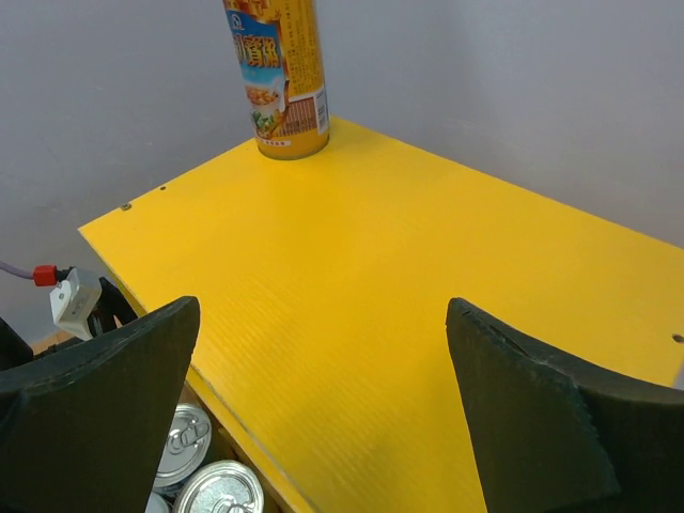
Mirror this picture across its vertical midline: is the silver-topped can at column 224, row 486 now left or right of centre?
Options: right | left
right
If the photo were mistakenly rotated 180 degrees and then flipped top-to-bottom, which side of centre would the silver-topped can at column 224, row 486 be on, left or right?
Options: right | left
right
